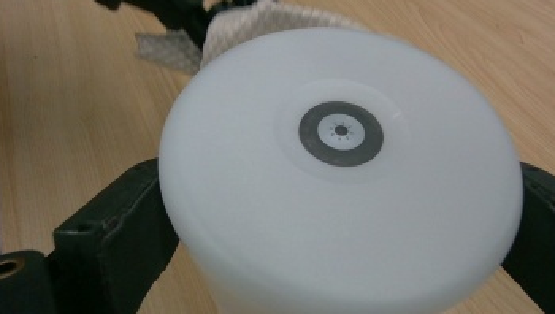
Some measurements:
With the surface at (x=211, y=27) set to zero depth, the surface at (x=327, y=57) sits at -3.2 centimetres.
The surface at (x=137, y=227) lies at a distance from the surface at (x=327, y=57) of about 5.7 centimetres.
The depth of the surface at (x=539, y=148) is 22.5 centimetres.
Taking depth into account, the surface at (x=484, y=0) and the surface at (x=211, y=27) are 34.2 centimetres apart.
